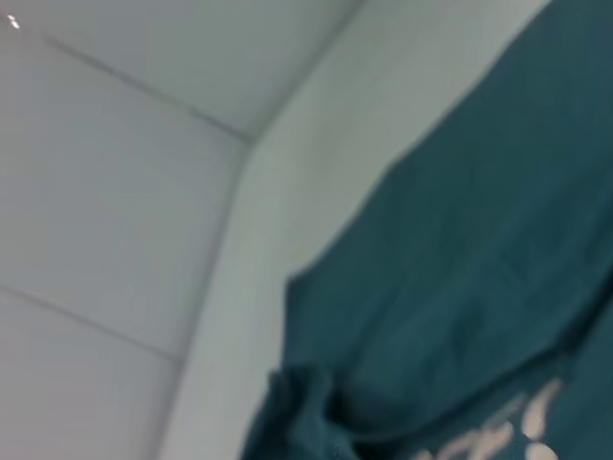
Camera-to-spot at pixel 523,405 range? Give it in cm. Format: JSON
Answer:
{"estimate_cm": 43}
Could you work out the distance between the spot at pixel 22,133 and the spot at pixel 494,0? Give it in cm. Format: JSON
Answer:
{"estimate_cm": 69}
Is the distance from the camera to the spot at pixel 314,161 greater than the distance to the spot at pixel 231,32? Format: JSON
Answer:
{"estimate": false}
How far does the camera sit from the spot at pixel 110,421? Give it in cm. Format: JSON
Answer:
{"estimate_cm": 105}
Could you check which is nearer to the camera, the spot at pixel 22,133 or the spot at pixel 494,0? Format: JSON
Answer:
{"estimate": "spot at pixel 494,0"}
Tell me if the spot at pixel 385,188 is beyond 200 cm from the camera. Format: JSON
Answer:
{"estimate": false}
